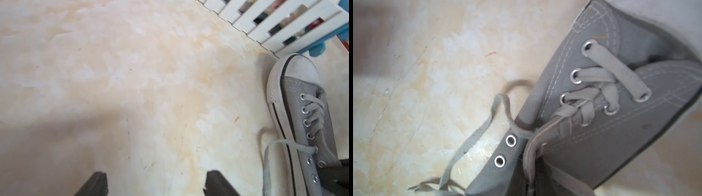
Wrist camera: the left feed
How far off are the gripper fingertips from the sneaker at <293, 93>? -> 24 cm
